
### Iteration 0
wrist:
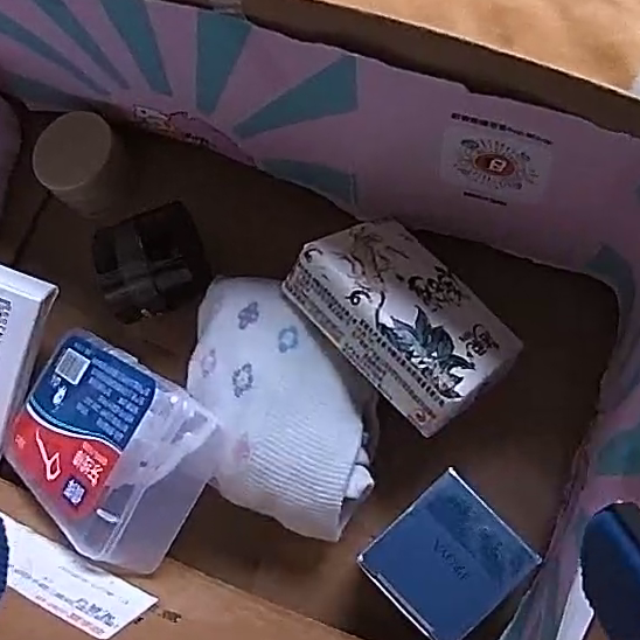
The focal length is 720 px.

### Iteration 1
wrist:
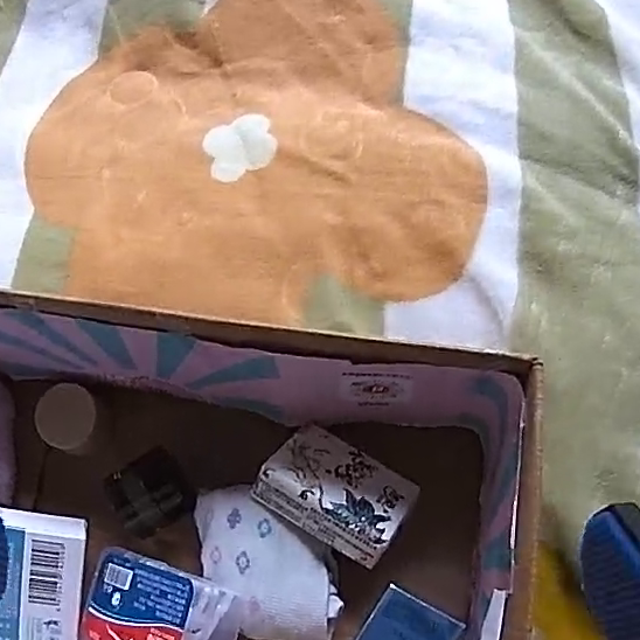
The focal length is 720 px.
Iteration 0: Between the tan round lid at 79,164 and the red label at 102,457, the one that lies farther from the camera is the tan round lid.
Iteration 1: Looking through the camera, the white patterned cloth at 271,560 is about 11.1 inches away.
